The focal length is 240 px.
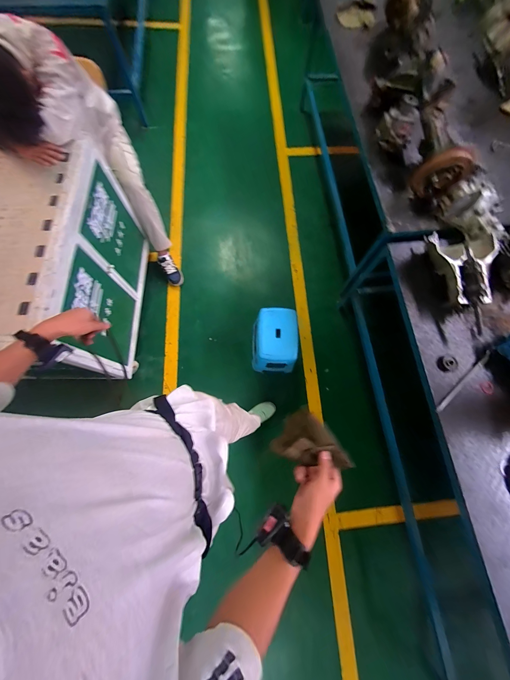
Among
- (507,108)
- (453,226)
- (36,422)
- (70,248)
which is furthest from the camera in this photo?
(507,108)

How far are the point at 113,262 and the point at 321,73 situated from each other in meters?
1.964

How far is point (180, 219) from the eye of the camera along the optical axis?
6.121ft

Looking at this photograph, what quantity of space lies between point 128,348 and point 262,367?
0.769m

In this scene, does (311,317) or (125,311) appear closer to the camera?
(125,311)

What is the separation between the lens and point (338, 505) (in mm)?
1436

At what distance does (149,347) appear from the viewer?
5.285 feet

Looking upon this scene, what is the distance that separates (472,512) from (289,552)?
824mm

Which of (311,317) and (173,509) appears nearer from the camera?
(173,509)

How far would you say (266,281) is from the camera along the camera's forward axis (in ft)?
5.647

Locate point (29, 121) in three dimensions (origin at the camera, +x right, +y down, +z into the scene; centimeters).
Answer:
(-86.7, -84.4, 94.4)

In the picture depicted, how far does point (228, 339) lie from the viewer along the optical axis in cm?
163.4

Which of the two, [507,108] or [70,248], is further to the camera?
[507,108]

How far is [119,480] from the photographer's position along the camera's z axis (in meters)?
0.304

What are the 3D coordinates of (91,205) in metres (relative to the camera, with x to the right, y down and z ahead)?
(-0.701, -0.580, 1.054)

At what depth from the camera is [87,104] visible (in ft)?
3.497

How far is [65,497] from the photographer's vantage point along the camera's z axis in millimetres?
239

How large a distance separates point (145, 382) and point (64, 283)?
0.788 metres

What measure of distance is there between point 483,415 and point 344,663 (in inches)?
54.50

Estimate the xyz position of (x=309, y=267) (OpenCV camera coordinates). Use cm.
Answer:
(46.0, -60.5, 200.7)

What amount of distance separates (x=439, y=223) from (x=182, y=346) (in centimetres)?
151.6

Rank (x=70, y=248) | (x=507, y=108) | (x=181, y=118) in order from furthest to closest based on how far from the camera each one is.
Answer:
1. (x=181, y=118)
2. (x=507, y=108)
3. (x=70, y=248)

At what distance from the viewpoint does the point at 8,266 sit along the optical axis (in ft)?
2.820
